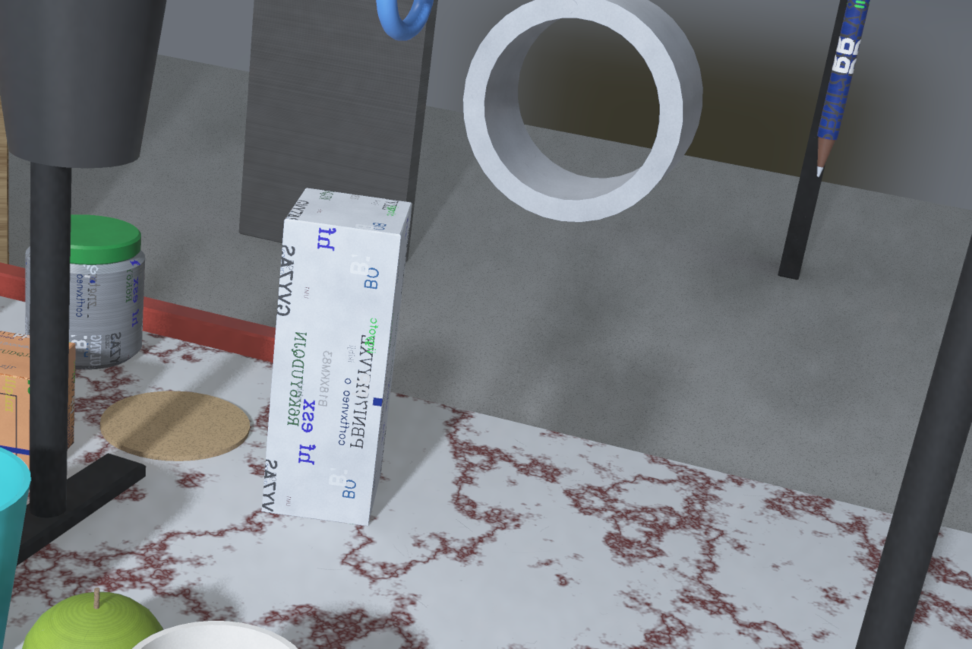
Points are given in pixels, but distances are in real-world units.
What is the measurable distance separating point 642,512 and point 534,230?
2.913 meters

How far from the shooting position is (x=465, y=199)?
3.985 metres

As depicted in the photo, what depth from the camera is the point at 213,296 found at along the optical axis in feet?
9.592

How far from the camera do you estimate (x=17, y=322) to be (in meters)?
1.043

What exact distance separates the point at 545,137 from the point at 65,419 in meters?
4.340

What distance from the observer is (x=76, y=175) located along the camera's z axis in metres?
3.666

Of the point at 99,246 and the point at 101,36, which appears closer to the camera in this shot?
the point at 101,36

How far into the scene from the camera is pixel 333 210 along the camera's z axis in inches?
30.45

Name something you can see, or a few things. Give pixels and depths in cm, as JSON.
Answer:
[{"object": "coaster", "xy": [175, 425], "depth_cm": 90.1}]

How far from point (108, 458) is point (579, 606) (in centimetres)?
32.1

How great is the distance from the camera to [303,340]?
30.34 inches

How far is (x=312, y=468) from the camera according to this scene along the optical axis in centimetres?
80.1

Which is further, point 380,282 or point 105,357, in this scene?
point 105,357

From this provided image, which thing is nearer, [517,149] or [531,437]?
[517,149]

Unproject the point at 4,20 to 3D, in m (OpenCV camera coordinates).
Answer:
(-0.222, -0.140, 0.583)

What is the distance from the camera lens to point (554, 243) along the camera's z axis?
366.9cm

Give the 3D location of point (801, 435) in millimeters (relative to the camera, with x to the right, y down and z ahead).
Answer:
(654, 231, 2627)

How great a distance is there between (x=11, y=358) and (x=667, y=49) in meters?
0.492
